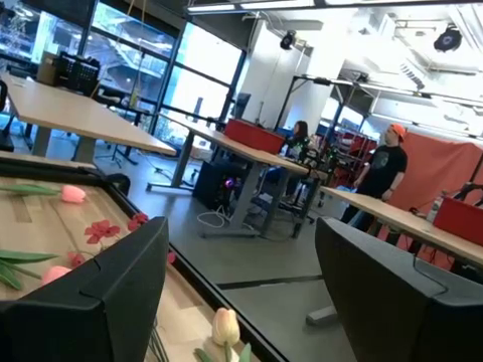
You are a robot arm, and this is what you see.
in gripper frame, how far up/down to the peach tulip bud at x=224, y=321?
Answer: down: 9.5 inches
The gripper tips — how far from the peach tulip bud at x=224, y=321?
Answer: 12.7 inches
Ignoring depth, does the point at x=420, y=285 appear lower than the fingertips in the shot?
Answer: yes
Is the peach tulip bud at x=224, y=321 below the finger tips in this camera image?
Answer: yes
